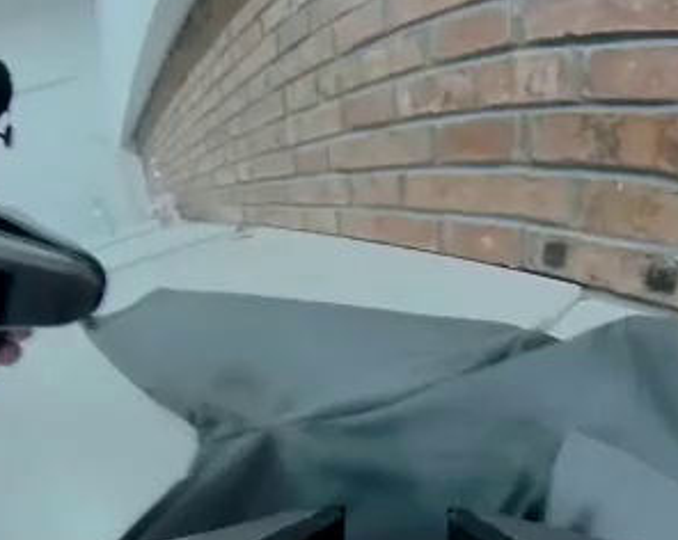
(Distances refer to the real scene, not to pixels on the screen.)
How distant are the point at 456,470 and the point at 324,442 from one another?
0.063 metres

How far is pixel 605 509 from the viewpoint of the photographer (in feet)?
0.310

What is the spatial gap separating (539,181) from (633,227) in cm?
10.5

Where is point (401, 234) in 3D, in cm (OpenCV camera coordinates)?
(9.4, -5.5, 51.9)

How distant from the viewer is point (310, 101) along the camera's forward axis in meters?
0.623

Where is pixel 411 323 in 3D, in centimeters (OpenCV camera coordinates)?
(5.8, 4.2, 26.9)

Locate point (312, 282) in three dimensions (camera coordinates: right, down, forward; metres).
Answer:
(-0.033, 0.015, 0.439)

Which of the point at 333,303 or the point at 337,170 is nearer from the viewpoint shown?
the point at 333,303

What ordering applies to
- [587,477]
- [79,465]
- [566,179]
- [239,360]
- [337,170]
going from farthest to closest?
1. [337,170]
2. [566,179]
3. [239,360]
4. [79,465]
5. [587,477]

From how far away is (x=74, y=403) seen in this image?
0.250 metres

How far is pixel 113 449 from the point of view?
18.8 centimetres

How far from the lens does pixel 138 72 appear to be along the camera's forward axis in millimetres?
1366

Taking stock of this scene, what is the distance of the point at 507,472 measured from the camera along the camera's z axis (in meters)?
0.120

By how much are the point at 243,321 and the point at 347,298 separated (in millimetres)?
111

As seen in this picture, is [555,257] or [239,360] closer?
[239,360]

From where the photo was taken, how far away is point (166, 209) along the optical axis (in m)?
1.556

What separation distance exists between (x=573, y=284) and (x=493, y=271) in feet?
0.309

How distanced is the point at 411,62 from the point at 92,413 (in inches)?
19.83

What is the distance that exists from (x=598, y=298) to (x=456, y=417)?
0.248m

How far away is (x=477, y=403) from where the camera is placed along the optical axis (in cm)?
15.5

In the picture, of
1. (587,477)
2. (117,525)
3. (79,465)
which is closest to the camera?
(587,477)

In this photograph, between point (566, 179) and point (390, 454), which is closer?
point (390, 454)

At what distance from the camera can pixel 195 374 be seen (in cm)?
25.4
